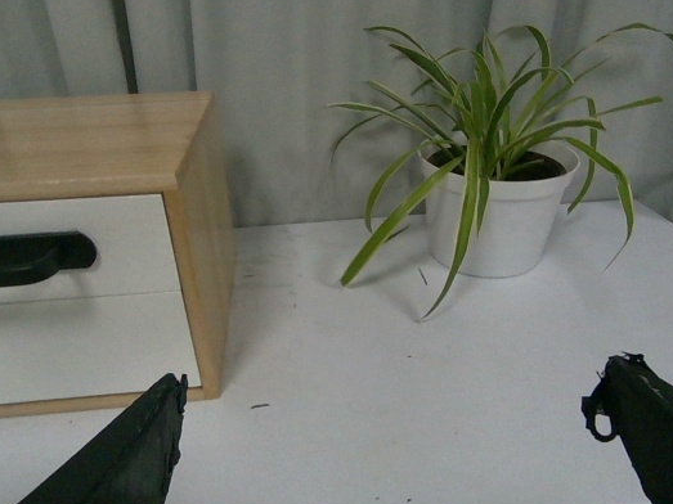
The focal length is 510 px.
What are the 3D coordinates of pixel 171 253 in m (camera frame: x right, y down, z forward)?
(-0.119, 0.002, 0.369)

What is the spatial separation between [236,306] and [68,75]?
0.321 metres

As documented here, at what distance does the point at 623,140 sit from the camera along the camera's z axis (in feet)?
2.352

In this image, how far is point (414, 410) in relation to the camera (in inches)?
17.57

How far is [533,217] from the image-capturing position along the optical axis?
0.576m

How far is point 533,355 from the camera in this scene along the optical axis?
0.506 metres

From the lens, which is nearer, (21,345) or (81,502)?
(81,502)

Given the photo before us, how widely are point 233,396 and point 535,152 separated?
1.470 feet

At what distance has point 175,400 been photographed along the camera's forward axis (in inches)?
3.78

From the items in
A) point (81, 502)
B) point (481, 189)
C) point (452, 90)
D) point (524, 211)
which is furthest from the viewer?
point (452, 90)

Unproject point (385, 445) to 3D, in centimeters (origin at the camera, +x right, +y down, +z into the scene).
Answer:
(4.0, 15.8, 41.5)

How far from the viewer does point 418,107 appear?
2.181ft

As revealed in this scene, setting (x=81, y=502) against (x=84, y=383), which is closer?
(x=81, y=502)

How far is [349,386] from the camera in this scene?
1.551 ft

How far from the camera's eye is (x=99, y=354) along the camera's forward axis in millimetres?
413

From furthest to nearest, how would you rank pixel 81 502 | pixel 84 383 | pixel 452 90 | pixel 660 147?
1. pixel 660 147
2. pixel 452 90
3. pixel 84 383
4. pixel 81 502

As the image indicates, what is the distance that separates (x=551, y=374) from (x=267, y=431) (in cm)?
27.0

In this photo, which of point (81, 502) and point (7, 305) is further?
point (7, 305)

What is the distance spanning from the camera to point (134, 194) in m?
0.344

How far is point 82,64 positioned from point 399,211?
1.273 ft

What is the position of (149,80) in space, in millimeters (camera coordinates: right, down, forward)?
(-215, -198, 588)

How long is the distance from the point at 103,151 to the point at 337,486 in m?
0.312

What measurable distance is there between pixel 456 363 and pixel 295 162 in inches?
13.63
